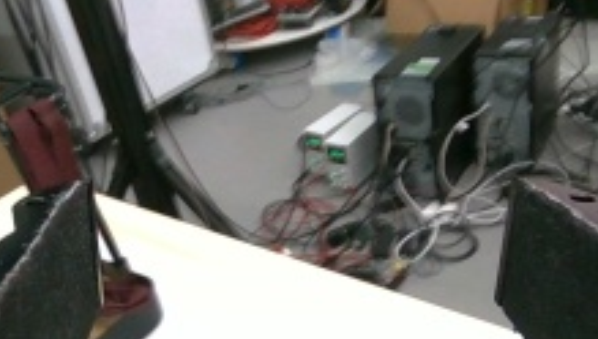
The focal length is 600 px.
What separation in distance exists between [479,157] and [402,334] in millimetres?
1415

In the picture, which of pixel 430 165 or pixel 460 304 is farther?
pixel 430 165

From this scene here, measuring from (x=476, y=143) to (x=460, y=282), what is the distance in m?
0.501

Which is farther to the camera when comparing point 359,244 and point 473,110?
point 473,110

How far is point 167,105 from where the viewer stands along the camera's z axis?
2739 millimetres

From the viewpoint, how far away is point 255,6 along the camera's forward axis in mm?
3125

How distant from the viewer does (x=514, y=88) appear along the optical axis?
1.623 meters

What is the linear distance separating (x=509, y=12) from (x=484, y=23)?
0.109 meters

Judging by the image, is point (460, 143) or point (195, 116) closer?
point (460, 143)

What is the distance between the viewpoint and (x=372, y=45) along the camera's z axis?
2915 mm

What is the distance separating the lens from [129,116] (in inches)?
56.78

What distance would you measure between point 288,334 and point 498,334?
0.134 meters

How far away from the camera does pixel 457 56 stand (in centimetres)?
161.5

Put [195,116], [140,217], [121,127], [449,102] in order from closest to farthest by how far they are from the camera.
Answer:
[140,217] → [121,127] → [449,102] → [195,116]

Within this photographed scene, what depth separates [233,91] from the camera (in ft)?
9.139

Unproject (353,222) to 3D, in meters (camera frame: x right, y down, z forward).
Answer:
(0.144, 0.147, 1.636)

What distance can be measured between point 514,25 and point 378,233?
0.732m

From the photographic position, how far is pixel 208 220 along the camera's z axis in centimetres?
151.1

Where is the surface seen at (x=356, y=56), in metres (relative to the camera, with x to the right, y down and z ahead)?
(0.255, -0.517, 2.789)

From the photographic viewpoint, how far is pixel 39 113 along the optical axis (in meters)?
0.327

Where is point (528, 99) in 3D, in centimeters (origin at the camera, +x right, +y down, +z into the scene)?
(59.4, -18.0, 162.8)

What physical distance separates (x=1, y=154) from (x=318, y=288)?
182.4cm

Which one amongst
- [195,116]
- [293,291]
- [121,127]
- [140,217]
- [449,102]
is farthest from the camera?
[195,116]
